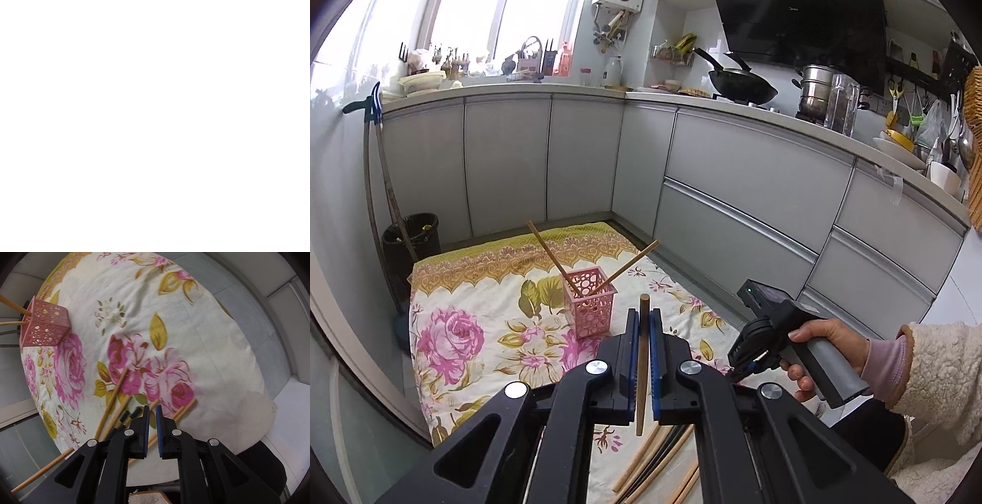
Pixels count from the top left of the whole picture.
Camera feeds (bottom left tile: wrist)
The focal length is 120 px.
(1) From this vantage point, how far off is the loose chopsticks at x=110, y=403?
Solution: Close to 183 mm.
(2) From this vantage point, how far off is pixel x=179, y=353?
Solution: Close to 148 mm.
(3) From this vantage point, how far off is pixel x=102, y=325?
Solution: Close to 170 mm.
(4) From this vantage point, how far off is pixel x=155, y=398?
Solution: Close to 166 mm.
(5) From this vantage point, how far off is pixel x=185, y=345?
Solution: Close to 144 mm.
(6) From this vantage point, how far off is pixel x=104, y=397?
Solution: Close to 188 mm.
